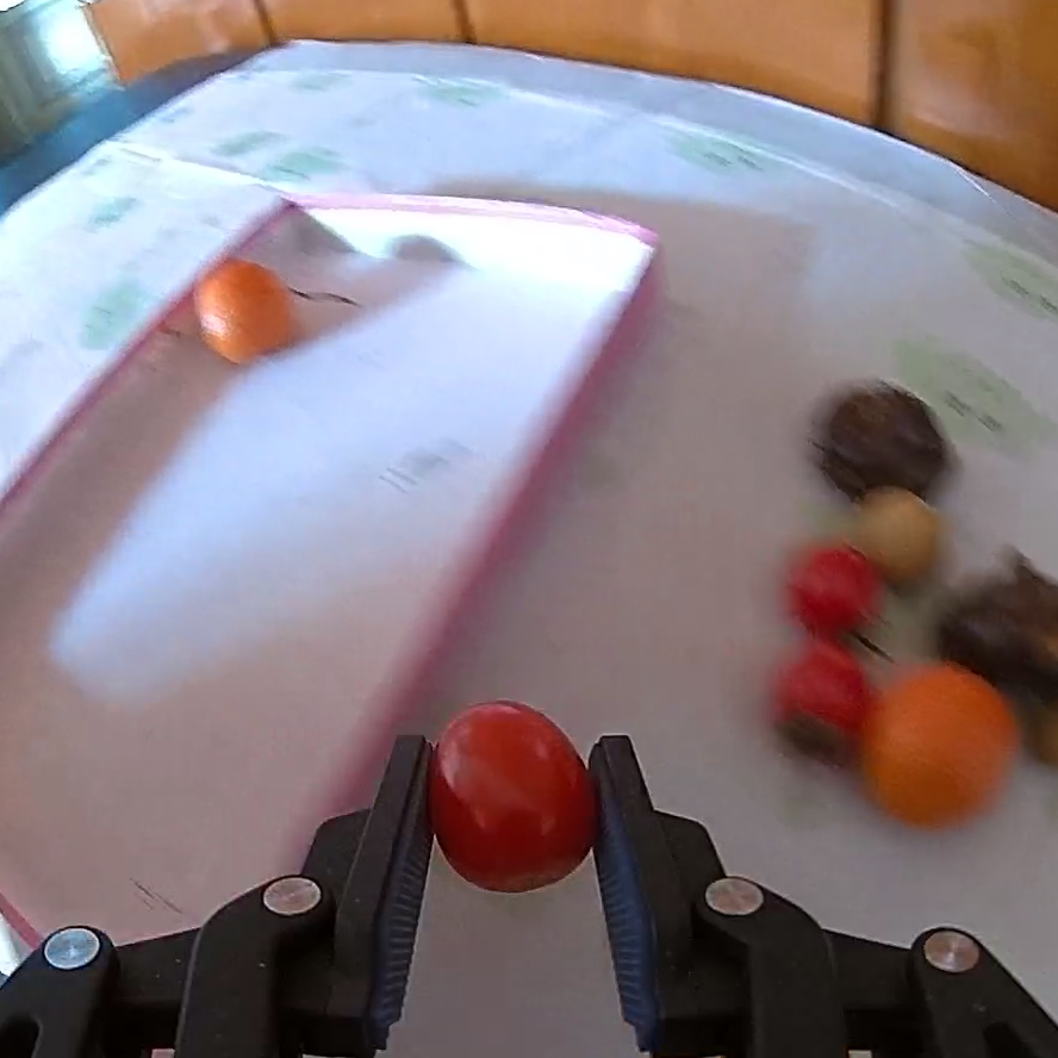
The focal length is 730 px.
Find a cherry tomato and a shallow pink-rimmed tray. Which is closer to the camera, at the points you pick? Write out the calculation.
Cherry tomato: pixel (509, 791), depth ≈ 10.4 cm
Shallow pink-rimmed tray: pixel (178, 646), depth ≈ 21.4 cm
Compare the depths: 10.4 < 21.4
Answer: cherry tomato
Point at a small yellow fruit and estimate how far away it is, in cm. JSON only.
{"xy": [898, 533], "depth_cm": 18.4}
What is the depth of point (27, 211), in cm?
54.3
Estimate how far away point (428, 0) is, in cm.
51.7
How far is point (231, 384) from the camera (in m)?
0.281
